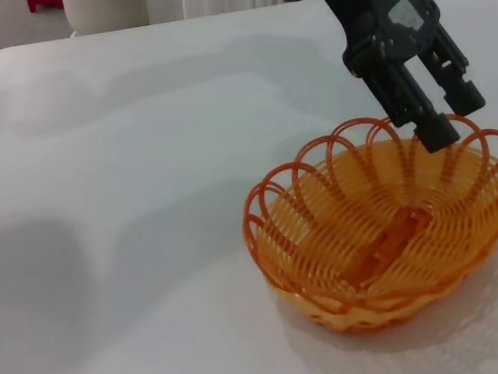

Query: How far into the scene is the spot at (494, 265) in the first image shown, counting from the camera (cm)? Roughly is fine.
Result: about 36 cm
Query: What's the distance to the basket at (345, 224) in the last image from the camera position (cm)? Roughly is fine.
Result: about 38 cm
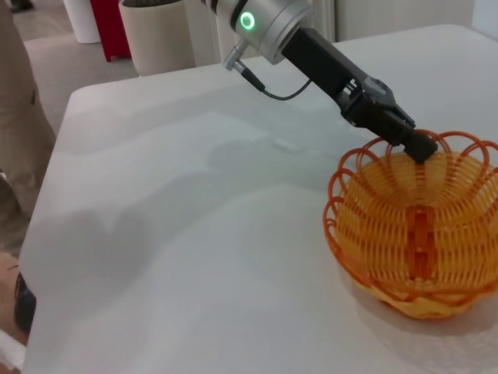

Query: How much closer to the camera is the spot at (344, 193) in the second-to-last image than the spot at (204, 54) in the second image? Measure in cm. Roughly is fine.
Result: 145 cm
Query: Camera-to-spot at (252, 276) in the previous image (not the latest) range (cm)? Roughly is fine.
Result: about 37 cm
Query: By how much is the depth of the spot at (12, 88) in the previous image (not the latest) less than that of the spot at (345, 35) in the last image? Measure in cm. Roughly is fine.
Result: 99 cm
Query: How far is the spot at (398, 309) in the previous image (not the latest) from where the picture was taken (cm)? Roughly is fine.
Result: about 30 cm
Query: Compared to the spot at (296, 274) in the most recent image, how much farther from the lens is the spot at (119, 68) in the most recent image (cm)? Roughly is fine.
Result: about 226 cm
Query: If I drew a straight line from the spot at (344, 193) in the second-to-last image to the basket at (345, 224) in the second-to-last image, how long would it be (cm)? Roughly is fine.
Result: about 2 cm
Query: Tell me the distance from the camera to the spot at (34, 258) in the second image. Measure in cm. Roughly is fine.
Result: about 39 cm
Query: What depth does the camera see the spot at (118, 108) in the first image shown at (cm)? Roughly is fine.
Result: about 55 cm
